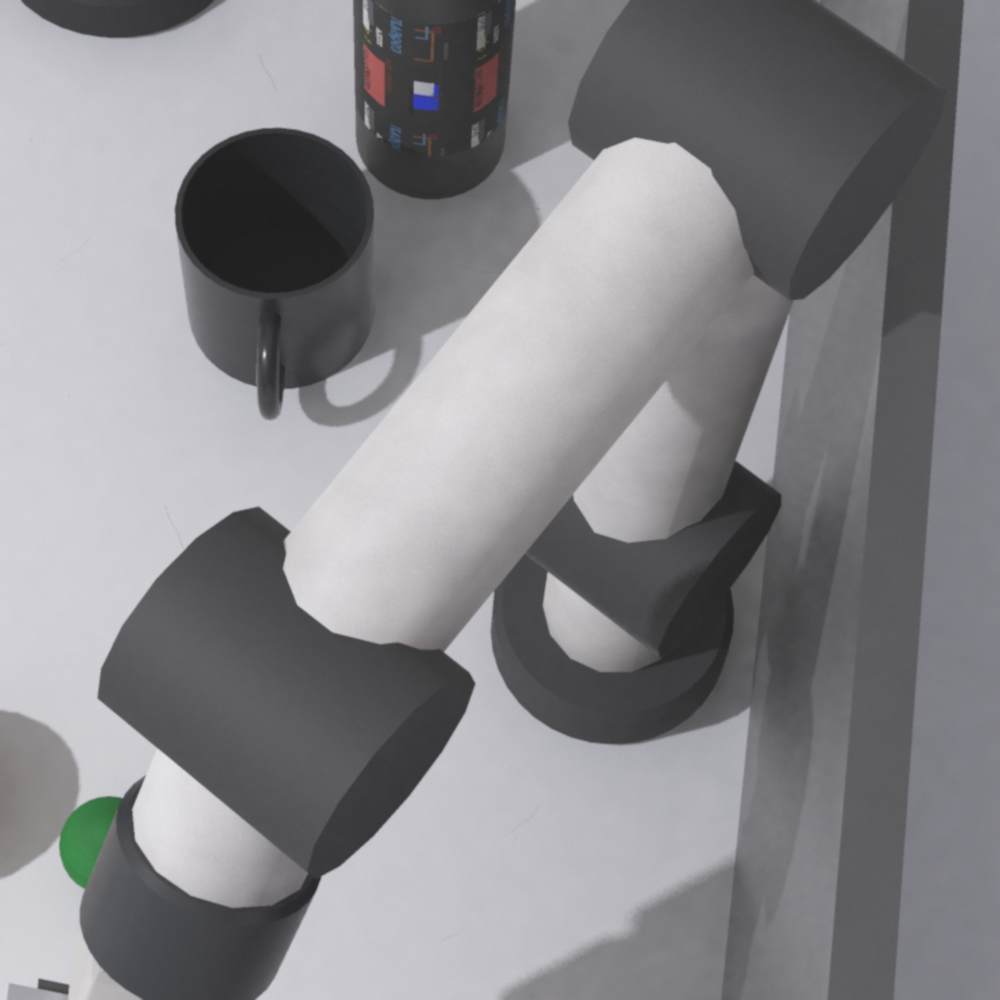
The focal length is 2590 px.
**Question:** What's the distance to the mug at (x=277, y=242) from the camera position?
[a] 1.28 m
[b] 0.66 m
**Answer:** a

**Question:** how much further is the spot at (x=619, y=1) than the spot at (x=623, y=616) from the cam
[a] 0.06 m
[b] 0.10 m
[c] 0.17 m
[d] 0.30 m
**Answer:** d

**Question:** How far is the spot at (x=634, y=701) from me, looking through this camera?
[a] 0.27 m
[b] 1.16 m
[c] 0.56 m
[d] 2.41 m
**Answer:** b

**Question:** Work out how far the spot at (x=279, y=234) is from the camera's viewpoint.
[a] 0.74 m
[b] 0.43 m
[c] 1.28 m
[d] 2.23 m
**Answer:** c

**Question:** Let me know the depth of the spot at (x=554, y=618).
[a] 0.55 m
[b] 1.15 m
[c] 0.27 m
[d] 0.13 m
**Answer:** b

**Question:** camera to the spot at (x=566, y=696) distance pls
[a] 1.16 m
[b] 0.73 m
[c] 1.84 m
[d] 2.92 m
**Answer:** a

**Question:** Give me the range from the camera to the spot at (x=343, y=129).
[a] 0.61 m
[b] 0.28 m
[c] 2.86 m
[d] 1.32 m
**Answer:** d

